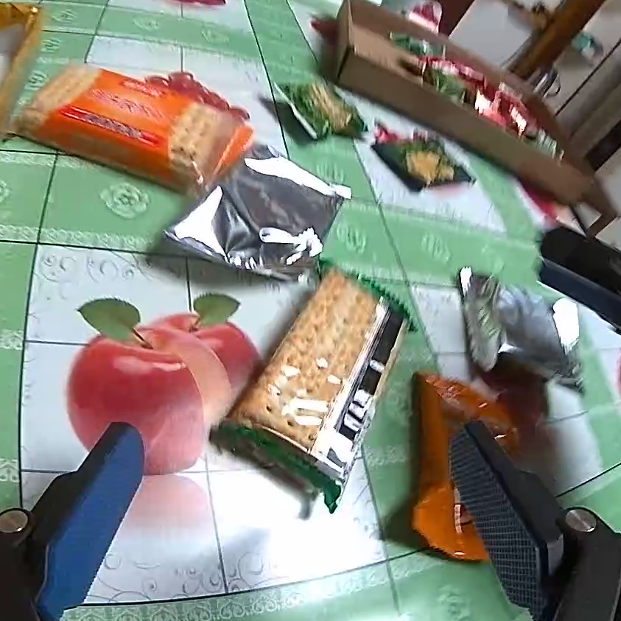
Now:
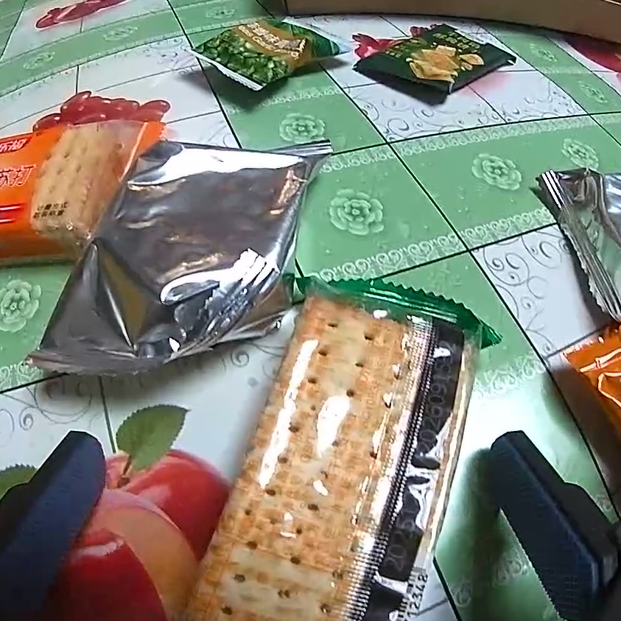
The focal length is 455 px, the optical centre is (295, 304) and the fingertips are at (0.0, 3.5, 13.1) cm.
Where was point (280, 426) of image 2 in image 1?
[310, 323]
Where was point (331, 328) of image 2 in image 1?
[341, 287]
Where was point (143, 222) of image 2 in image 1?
[252, 189]
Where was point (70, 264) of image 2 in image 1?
[173, 191]
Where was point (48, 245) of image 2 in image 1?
[167, 173]
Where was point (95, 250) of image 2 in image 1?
[219, 191]
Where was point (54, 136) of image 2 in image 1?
[183, 102]
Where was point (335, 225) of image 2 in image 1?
[339, 238]
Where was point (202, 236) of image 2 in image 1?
[284, 212]
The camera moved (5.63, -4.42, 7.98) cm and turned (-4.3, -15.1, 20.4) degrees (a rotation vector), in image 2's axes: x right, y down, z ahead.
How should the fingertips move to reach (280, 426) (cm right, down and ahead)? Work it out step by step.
Match in image 1: (310, 323)
Lens distortion: small
Without the rotation = (310, 323) rotated by (4.3, 15.1, -20.4) degrees = (431, 261)
Parallax in y = 261 - 426 = -165 px
Pixels from centre = 261 - 304 = -43 px
Depth = (focal length * move down - pixels from centre * move ahead) / parallax = (455 * (-4.42) - (-43) * 7.98) / (-165) = (-2011.1 - (-343.14)) / (-165) = -1667.96 / (-165) = 10.1 cm
Right of the camera = (x - centre x) * depth / focal length = (280 - 295) * 10.1 / 455 = -0.3 cm
Down from the camera = (y - centre y) * depth / focal length = (426 - 304) * 10.1 / 455 = 2.7 cm
Offset = (right, down, depth) - fingertips = (-0.3, 2.7, 10.1) - (0.0, 3.5, 13.1) = (-0.3, -0.8, -3.0) cm
Would the fingertips close on that exact spot? maybe
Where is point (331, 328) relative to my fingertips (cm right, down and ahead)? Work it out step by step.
Match in image 1: (341, 287)
Lens distortion: small
Without the rotation = (341, 287) rotated by (4.3, 15.1, -20.4) degrees = (451, 213)
Parallax in x = 451 - 331 = 120 px
Pixels from centre = 451 - 295 = 156 px
Depth = (focal length * move right - pixels from centre * move ahead) / parallax = (455 * 5.63 - 156 * 7.98) / 120 = (2561.65 - 1244.88) / 120 = 1316.77 / 120 = 11.0 cm
Right of the camera = (x - centre x) * depth / focal length = (331 - 295) * 11.0 / 455 = 0.9 cm
Down from the camera = (y - centre y) * depth / focal length = (328 - 304) * 11.0 / 455 = 0.6 cm
Offset = (right, down, depth) - fingertips = (0.9, 0.6, 11.0) - (0.0, 3.5, 13.1) = (0.9, -2.9, -2.1) cm
Would the fingertips close on that exact spot? no
